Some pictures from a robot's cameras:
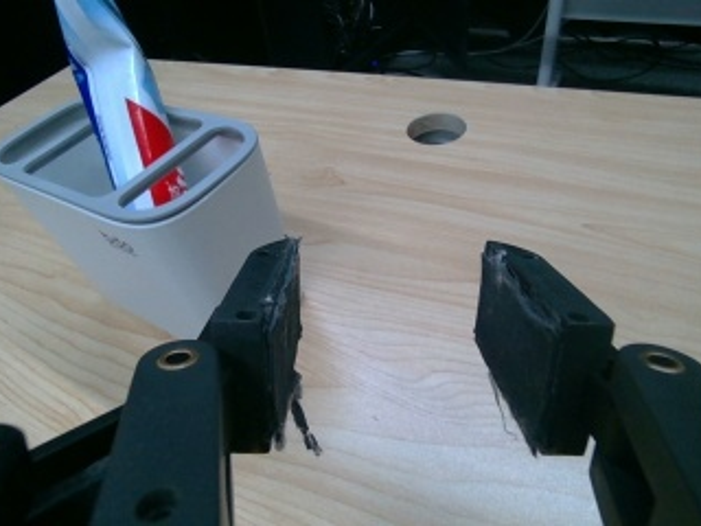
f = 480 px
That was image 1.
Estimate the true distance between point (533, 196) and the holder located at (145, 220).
Approximately 253 mm.
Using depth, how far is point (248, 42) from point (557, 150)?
I get 1458 mm.
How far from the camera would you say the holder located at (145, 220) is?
Maybe 186 mm.
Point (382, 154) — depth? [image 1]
I'd estimate 390 mm.
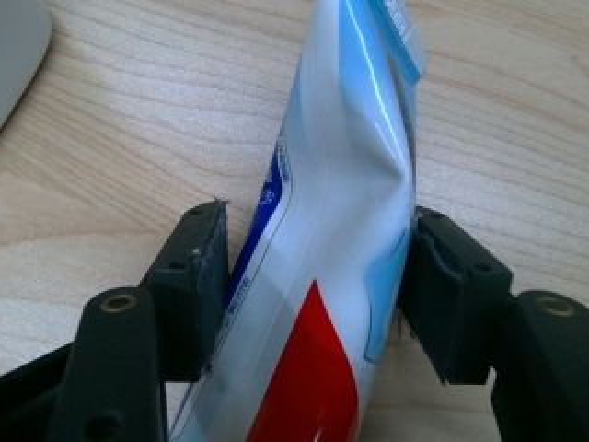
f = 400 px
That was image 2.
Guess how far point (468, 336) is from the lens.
73 mm, roughly.
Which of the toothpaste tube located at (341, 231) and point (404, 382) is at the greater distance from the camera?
I'd go with point (404, 382).
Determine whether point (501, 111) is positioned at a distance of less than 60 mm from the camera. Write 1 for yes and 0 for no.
0
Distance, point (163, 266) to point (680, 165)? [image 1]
The distance is about 339 mm.
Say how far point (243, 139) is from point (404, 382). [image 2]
Roughly 80 mm.
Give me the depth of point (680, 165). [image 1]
326 mm, roughly.
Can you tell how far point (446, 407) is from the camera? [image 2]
I'd estimate 106 mm.
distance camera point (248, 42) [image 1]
Maybe 1570 mm.
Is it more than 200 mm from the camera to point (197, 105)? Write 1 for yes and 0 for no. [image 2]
0
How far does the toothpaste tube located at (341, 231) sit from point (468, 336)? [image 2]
About 29 mm apart.
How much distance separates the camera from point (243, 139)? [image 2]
115 mm or so.
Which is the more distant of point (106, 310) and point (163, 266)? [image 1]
Point (106, 310) is the more distant one.
